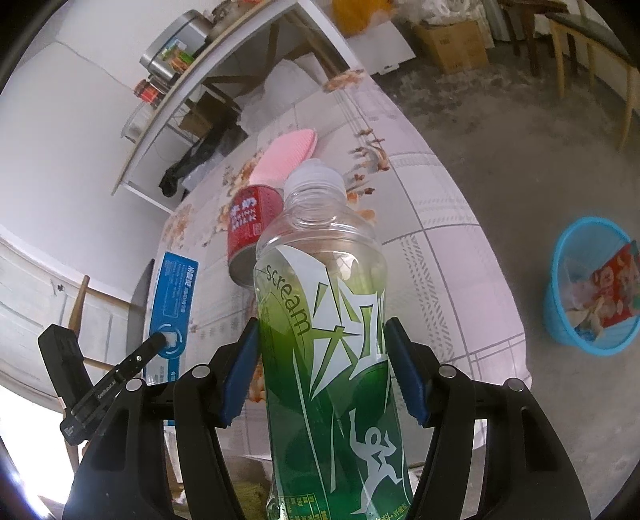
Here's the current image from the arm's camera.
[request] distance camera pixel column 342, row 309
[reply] ~10.0 centimeters
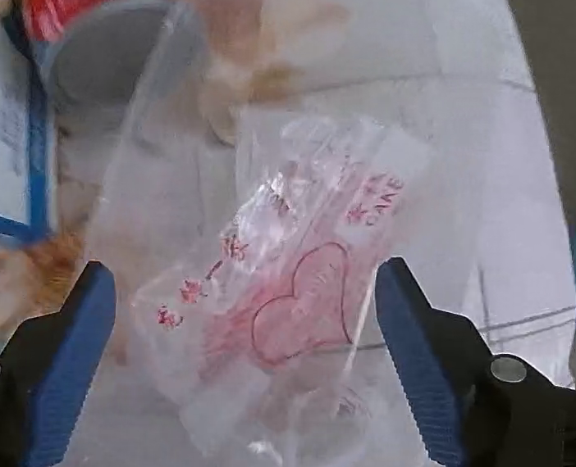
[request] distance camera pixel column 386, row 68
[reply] ~19.5 centimeters
